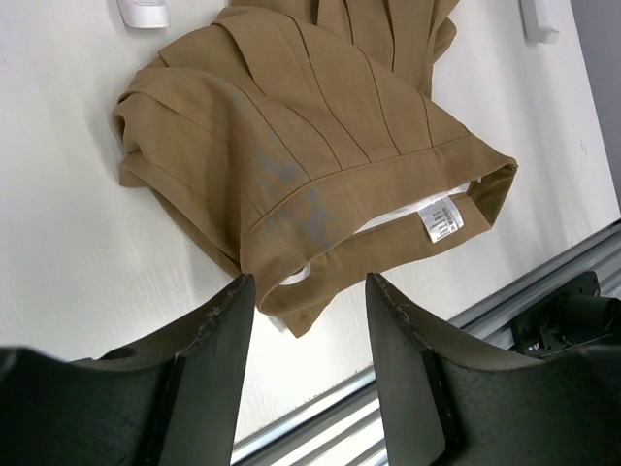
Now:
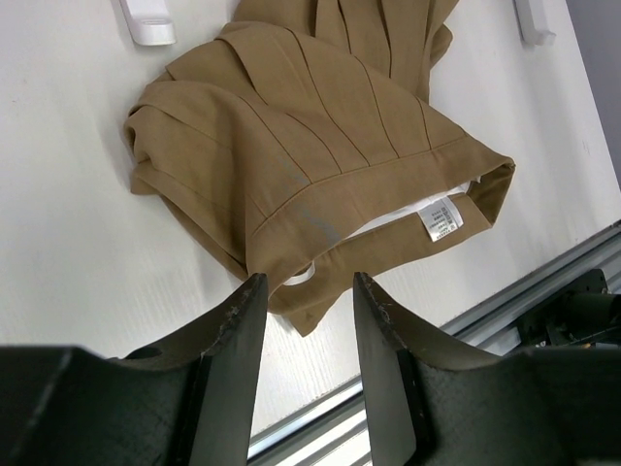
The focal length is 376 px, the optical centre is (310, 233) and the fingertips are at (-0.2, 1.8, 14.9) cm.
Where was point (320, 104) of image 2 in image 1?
[321, 97]
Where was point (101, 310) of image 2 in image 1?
[86, 306]
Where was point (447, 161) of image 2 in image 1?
[449, 160]
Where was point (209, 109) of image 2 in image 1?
[204, 98]
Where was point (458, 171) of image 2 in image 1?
[460, 170]
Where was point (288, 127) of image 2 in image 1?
[287, 120]
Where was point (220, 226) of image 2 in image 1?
[214, 222]
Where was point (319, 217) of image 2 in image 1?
[318, 216]
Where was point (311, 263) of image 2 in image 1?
[308, 263]
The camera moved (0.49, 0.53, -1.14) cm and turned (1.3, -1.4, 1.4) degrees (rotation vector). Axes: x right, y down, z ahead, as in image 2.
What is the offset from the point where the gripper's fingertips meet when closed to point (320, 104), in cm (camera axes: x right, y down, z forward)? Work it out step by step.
Match in image 1: (321, 97)
Lens distortion: small
With the camera's turn undone = (321, 97) rotated by (-1.3, 1.4, -1.4) degrees = (327, 106)
Disparity in x = 327 - 320 = 7 px, too small to triangulate
Depth by eye: about 32.0 cm
Right of the camera = (x - centre x) * depth / focal length = (320 - 310) * 32.0 / 376 = 0.9 cm
Down from the camera = (y - centre y) * depth / focal length = (104 - 233) * 32.0 / 376 = -11.0 cm
Offset = (right, down, depth) - fingertips = (0.9, -11.0, 32.0) - (-0.2, 1.8, 14.9) = (1.1, -12.8, 17.1) cm
Between the fingers? no
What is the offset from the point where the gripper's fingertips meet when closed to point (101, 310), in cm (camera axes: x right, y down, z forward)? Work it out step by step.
Match in image 1: (86, 306)
Lens distortion: small
With the camera's turn undone = (86, 306) rotated by (-1.3, 1.4, -1.4) degrees = (99, 319)
Disparity in y = 319 - 310 = 9 px, too small to triangulate
Depth by eye: about 26.7 cm
Right of the camera: about -15.0 cm
Down from the camera: about 5.6 cm
Offset = (right, down, depth) - fingertips = (-15.0, 5.6, 26.7) - (-0.2, 1.8, 14.9) = (-14.8, 3.8, 11.8) cm
Between the fingers? no
